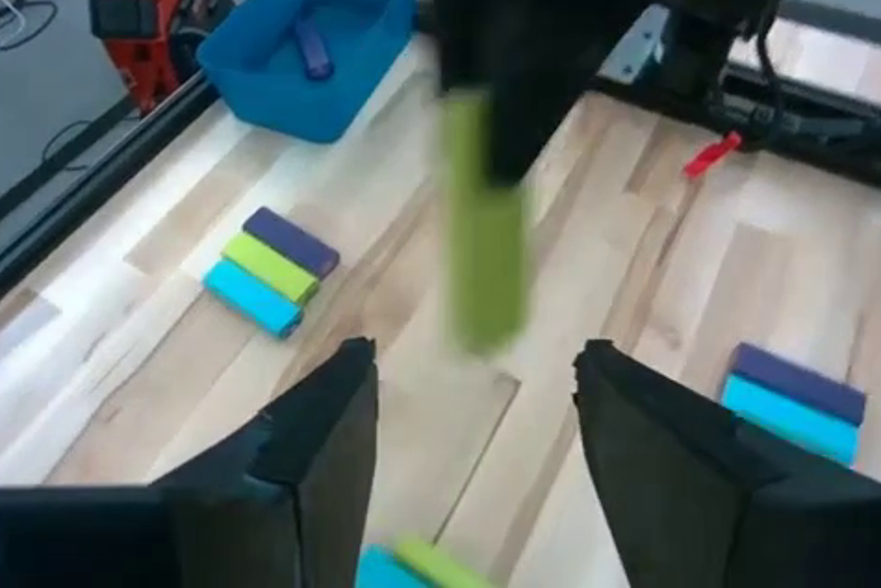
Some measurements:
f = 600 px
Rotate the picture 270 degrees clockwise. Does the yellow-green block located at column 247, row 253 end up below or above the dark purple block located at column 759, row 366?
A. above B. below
B. below
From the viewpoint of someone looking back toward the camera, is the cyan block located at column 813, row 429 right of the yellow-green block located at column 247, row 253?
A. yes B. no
B. no
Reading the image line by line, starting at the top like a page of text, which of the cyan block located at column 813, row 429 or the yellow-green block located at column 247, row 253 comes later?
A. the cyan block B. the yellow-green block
A. the cyan block
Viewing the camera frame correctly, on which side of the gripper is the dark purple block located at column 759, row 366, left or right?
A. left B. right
B. right
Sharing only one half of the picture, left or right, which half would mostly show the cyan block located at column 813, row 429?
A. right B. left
A. right
